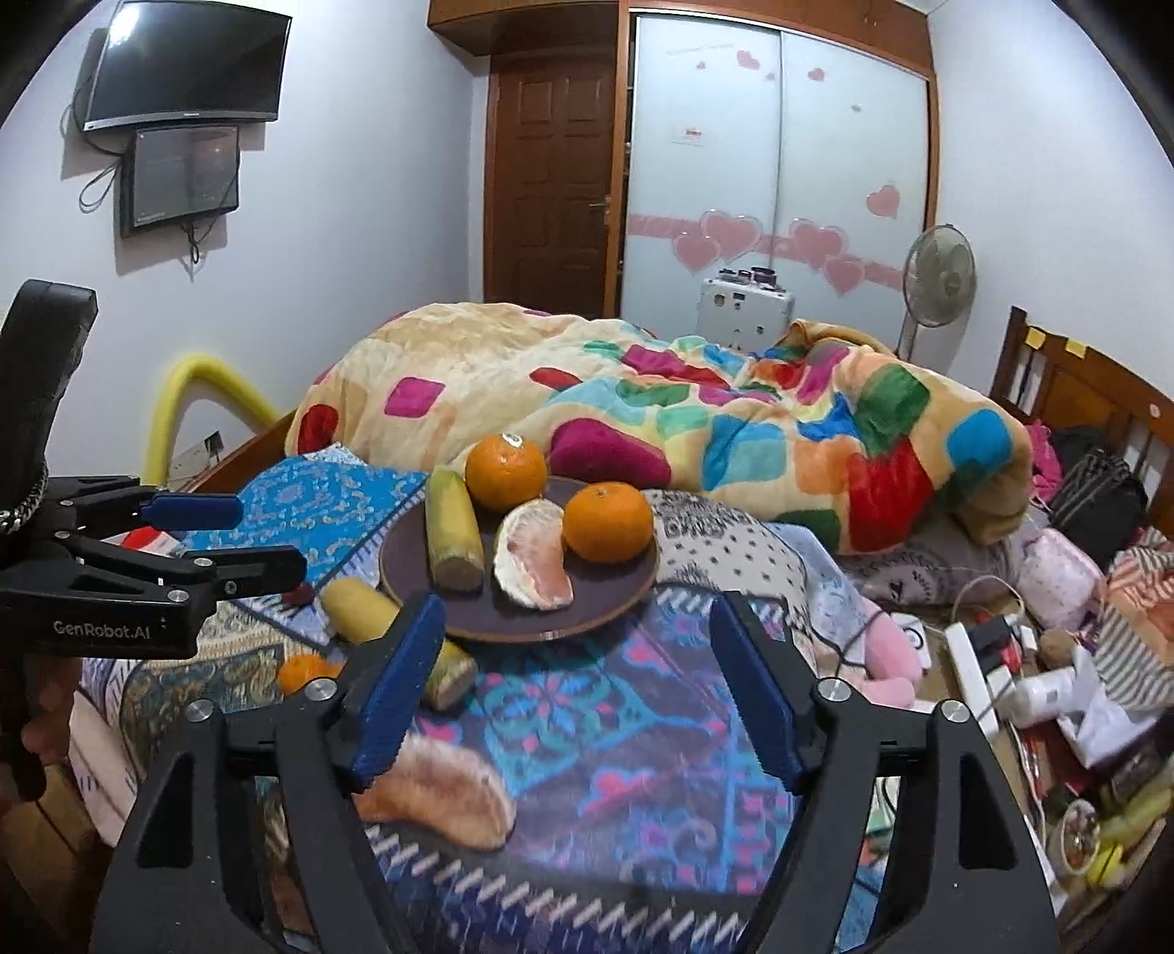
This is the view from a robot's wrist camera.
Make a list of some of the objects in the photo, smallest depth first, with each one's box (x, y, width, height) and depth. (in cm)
- orange fruit: [277, 654, 65, 42]; 19.4 cm
- sugarcane piece: [320, 577, 158, 134]; 23.4 cm
- sugarcane piece: [425, 468, 60, 124]; 26.9 cm
- orange fruit: [494, 498, 80, 113]; 28.6 cm
- brown round plate: [379, 477, 278, 166]; 28.6 cm
- orange fruit: [563, 482, 91, 82]; 29.9 cm
- orange fruit: [464, 434, 84, 80]; 34.2 cm
- pink plush toy: [860, 597, 62, 111]; 40.1 cm
- colorful patchwork blanket: [286, 304, 746, 249]; 64.8 cm

